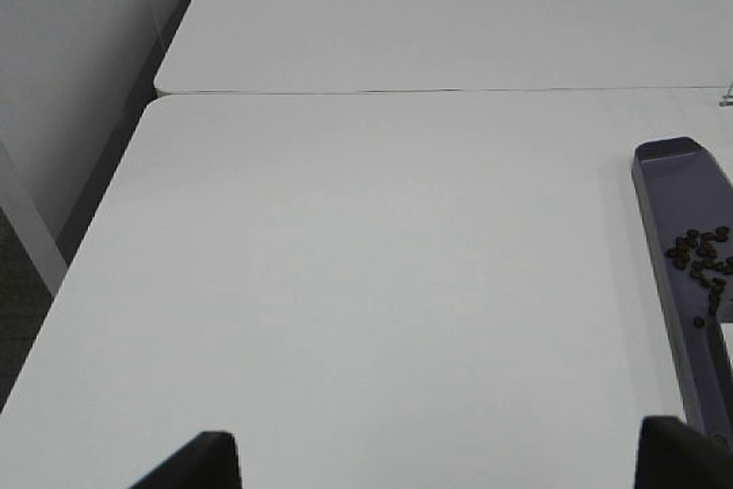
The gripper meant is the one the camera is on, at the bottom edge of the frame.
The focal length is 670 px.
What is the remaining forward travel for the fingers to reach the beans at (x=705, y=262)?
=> 35 cm in the pointing direction.
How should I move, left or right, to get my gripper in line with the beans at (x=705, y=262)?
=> Going by the photo, right.
